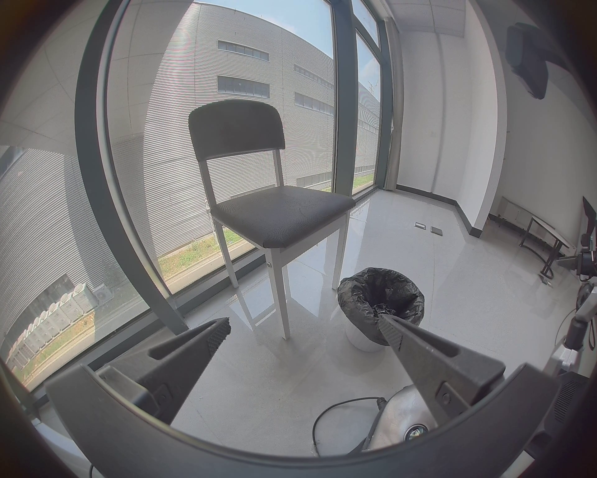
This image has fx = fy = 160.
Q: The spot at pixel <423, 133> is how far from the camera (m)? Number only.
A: 1.84
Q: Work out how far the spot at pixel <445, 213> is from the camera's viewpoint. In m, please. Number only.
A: 1.63
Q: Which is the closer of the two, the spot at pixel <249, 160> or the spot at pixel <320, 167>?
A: spot at pixel <249, 160>
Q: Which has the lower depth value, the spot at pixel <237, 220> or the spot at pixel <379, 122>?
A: spot at pixel <237, 220>
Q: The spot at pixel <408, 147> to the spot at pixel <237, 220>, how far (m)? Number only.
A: 2.98
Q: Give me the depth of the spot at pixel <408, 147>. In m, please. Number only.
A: 2.09
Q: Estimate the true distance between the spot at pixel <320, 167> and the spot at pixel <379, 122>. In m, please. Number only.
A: 1.79
